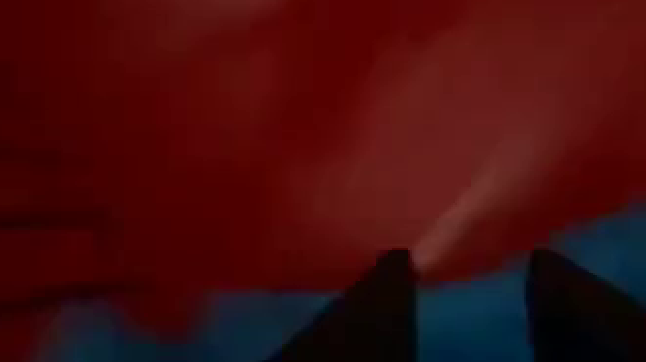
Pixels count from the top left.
In camera coordinates, pixel <414, 148> has a depth of 21cm.
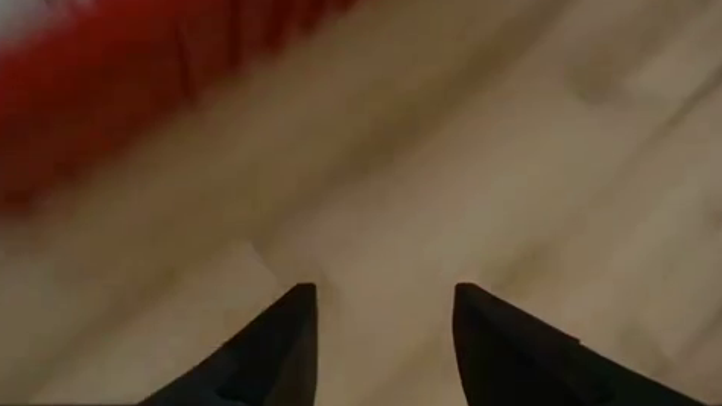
In camera coordinates, pixel <225, 154> has a depth of 33cm.
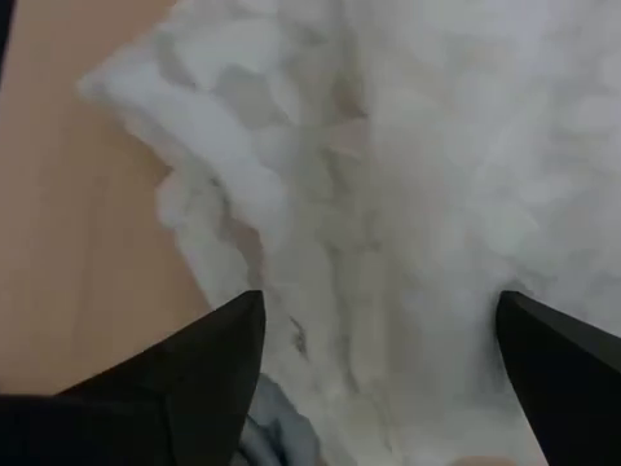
In camera coordinates, pixel <502, 313> has a depth of 10cm.
